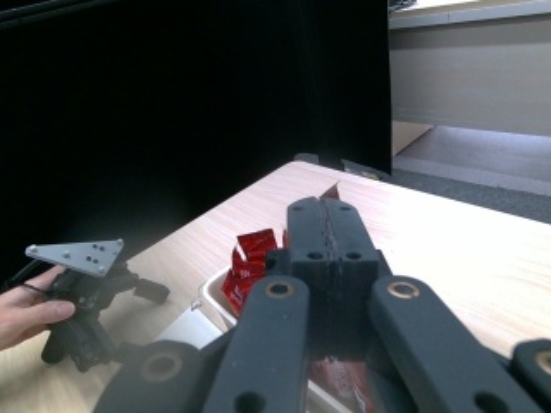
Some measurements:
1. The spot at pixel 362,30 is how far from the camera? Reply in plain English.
From where the picture was taken, the spot at pixel 362,30 is about 1.37 meters away.
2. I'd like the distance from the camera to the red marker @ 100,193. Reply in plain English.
I can't tell, because I don't see any red marker.
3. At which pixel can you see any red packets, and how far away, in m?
253,258, 0.26 meters
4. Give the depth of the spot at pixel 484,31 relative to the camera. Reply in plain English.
The range from the camera to the spot at pixel 484,31 is 1.39 meters.
